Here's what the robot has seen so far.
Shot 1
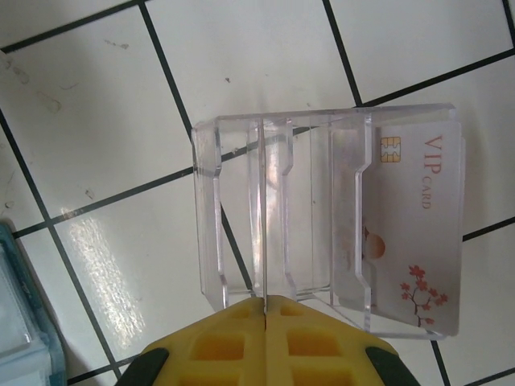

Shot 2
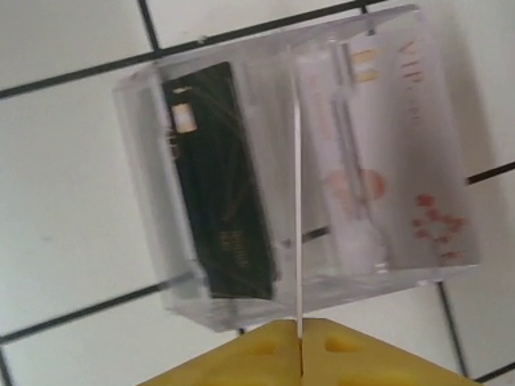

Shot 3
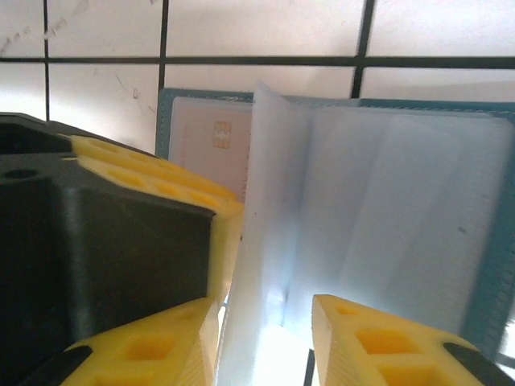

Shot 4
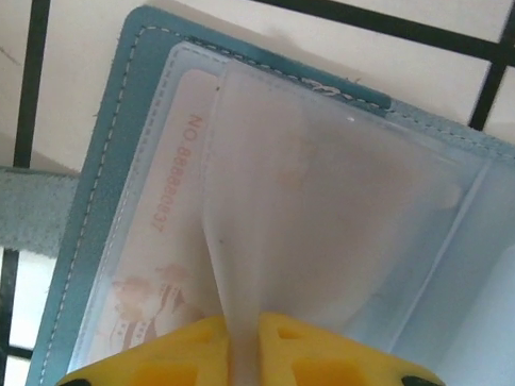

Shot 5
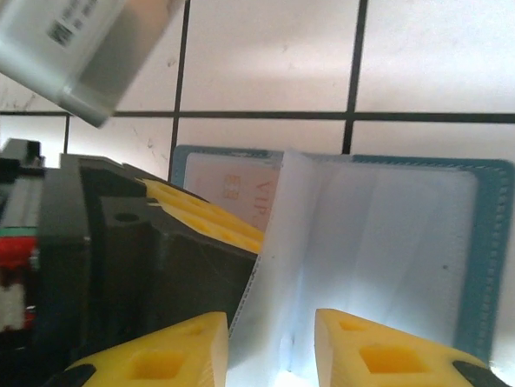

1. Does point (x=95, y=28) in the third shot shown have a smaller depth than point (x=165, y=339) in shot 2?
yes
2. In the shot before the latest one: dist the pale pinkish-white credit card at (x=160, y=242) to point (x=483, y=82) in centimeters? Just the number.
7.9
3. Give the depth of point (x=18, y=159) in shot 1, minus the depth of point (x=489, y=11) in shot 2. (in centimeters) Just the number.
-7.0
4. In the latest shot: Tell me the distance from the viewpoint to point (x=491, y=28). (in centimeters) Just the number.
12.8
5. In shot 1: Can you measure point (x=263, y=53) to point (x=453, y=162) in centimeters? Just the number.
11.7
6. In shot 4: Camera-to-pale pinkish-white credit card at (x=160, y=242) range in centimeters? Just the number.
9.2
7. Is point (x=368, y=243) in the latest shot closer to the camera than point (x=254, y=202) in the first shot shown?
yes
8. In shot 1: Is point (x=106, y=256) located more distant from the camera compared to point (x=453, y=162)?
yes
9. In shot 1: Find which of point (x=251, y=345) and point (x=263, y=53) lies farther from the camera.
point (x=263, y=53)
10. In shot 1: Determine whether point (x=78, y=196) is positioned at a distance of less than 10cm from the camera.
no
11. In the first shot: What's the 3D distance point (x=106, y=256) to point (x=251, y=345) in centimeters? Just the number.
15.9
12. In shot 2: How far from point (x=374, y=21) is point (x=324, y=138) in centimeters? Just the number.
4.9
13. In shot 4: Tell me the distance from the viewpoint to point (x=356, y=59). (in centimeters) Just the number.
9.2
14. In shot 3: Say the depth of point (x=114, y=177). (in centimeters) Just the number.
7.8
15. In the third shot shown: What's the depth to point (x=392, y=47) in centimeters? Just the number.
11.5
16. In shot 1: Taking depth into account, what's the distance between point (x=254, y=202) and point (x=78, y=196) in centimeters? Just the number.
10.6
